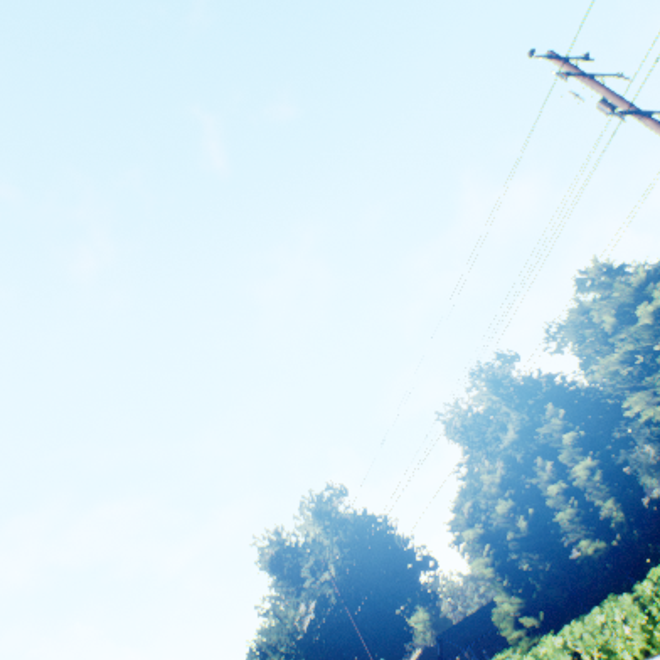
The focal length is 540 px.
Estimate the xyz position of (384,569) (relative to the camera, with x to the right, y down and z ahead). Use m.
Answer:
(6.18, 26.44, 57.10)

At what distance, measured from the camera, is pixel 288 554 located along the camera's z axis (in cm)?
5917

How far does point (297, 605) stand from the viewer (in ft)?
174

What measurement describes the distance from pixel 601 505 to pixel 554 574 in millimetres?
8150

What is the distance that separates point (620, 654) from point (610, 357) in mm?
37330

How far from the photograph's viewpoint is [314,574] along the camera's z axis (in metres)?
53.0

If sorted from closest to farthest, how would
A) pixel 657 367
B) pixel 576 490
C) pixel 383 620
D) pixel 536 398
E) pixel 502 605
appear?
pixel 502 605 < pixel 576 490 < pixel 657 367 < pixel 383 620 < pixel 536 398

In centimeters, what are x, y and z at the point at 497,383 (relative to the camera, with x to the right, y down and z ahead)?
(1857, 608, 5749)

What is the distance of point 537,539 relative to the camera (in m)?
39.7

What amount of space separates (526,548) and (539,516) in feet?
12.8

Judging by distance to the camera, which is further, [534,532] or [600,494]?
[600,494]

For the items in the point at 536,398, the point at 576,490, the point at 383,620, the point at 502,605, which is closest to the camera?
the point at 502,605

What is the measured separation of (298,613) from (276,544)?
10905 millimetres

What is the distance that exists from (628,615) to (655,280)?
69.9 meters

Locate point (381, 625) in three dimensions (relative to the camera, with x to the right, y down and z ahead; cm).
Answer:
(495, 2772, 4846)

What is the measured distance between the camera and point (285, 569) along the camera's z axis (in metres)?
51.7

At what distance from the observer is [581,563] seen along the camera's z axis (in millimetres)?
39873

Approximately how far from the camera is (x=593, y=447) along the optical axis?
156 feet

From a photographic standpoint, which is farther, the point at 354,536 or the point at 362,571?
the point at 354,536

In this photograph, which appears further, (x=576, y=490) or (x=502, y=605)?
(x=576, y=490)

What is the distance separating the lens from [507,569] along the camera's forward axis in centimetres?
3819

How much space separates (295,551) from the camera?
2152 inches

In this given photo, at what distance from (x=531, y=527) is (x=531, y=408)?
21610 mm
